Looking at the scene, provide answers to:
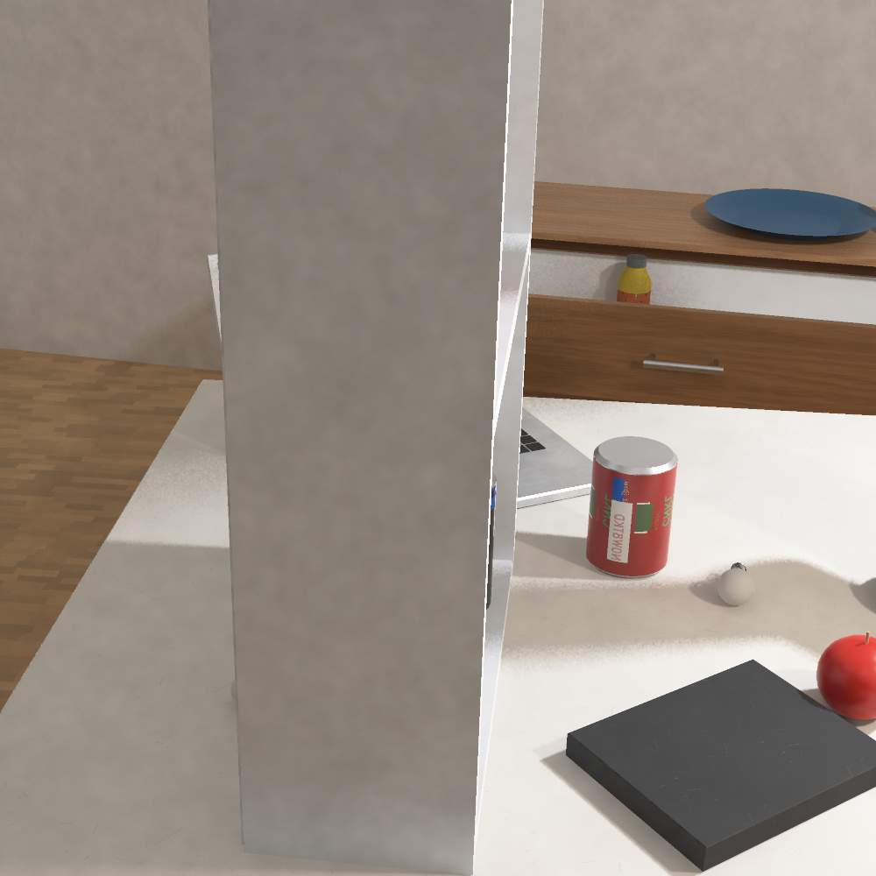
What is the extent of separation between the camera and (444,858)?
931 millimetres

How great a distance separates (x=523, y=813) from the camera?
0.991m

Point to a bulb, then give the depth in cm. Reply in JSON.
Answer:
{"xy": [736, 585], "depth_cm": 123.1}

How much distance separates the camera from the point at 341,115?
739 mm

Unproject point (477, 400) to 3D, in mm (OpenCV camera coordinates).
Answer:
(22, -21, 796)

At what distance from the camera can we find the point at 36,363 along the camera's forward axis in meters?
3.664

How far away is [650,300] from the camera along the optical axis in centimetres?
220.6

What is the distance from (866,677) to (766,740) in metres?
0.095

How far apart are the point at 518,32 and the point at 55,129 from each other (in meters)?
2.611

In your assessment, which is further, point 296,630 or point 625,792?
point 625,792

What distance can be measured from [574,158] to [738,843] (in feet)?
8.092

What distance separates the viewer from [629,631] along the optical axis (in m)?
1.207

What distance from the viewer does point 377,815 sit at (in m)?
0.923

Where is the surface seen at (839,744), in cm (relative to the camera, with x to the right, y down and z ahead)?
(28.9, 22.1, 103.7)

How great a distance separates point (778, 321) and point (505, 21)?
1.234 meters

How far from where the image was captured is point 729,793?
0.984 metres

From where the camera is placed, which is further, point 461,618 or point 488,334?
point 461,618

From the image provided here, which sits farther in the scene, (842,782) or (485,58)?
(842,782)
